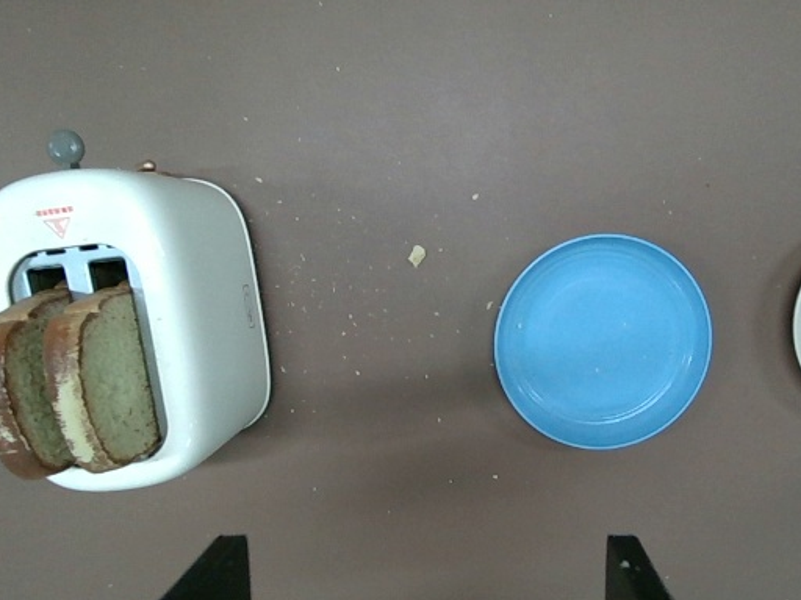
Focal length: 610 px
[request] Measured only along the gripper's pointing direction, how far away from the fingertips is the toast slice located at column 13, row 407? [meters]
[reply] approximately 0.175 m
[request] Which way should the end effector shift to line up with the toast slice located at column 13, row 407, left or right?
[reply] left
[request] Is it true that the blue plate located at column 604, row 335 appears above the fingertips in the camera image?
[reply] yes
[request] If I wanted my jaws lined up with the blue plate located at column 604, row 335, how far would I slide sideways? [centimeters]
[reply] right 13.7 cm
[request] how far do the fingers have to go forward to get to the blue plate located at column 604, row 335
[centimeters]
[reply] approximately 40.6 cm
